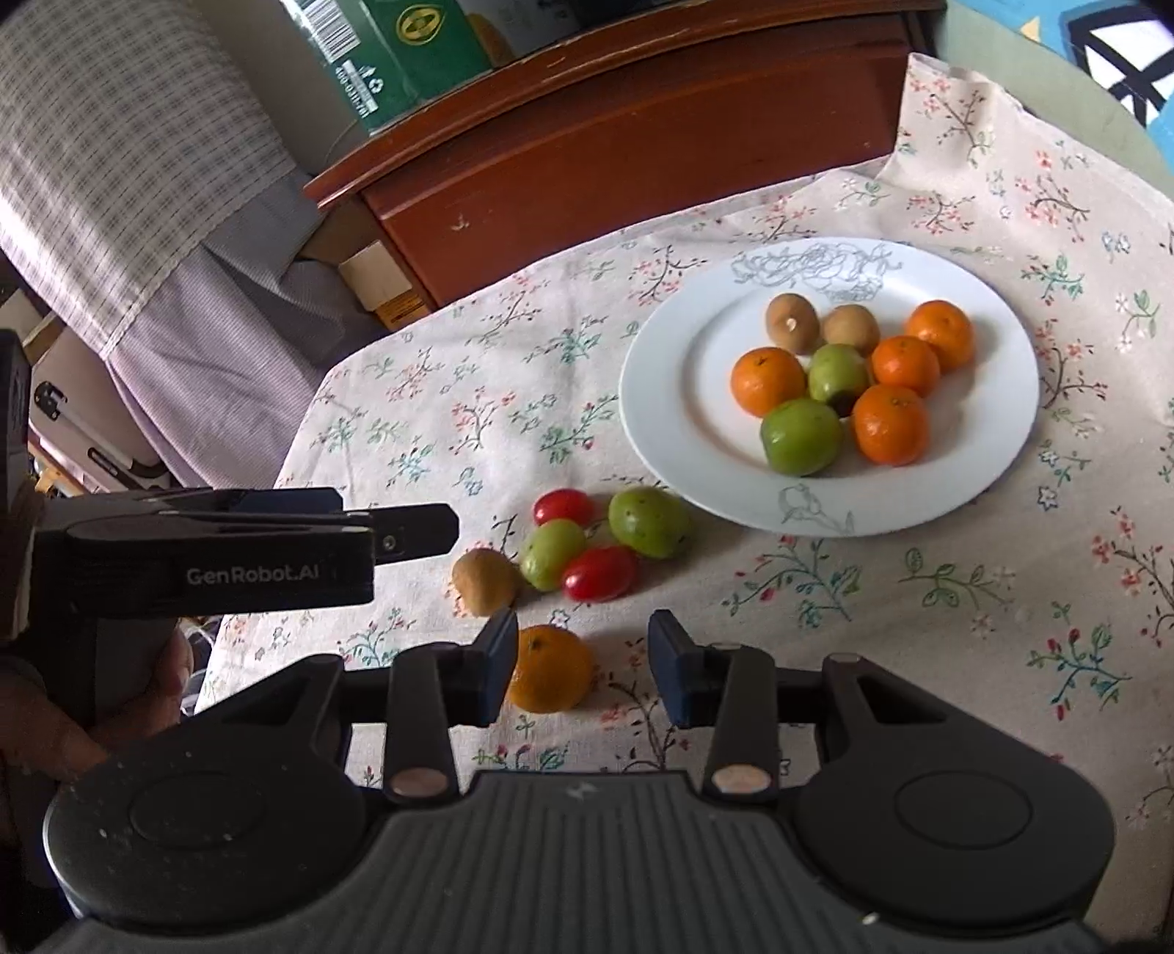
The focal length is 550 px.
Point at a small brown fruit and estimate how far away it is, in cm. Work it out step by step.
Position in the image: (486, 581)
Edges: (459, 594), (513, 566)
Span in pixels = √((513 - 459)² + (594 - 566)²) = 61 px
Real span ≈ 2.6 cm
Depth = focal length × real span / span in pixels = 550 × 2.6 / 61 = 23.4 cm
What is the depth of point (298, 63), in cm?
51.9
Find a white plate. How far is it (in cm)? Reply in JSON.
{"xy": [687, 428], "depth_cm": 23.9}
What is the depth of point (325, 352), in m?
0.588
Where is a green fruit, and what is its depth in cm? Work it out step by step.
Position in the image: (650, 521)
Edges: (610, 503), (687, 539)
Span in pixels = √((687 - 610)² + (539 - 503)²) = 85 px
Real span ≈ 3.3 cm
Depth = focal length × real span / span in pixels = 550 × 3.3 / 85 = 21.4 cm
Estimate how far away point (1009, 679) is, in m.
0.127
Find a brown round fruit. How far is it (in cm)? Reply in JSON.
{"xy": [792, 323], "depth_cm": 23.0}
